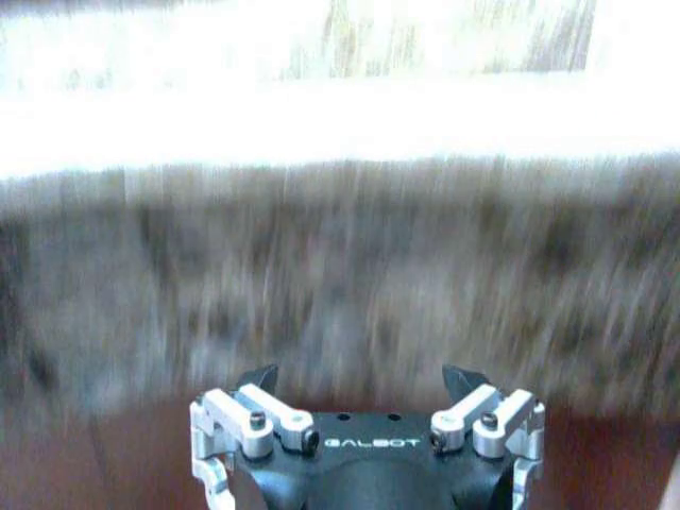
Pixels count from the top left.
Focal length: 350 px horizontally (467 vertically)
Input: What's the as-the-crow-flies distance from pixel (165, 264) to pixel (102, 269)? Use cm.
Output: About 5.5 cm
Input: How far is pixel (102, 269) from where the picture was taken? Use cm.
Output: About 32.7 cm
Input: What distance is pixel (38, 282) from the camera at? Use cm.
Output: About 30.8 cm
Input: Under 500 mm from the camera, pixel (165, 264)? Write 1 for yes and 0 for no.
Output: 1
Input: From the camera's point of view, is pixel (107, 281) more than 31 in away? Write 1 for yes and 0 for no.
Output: 0
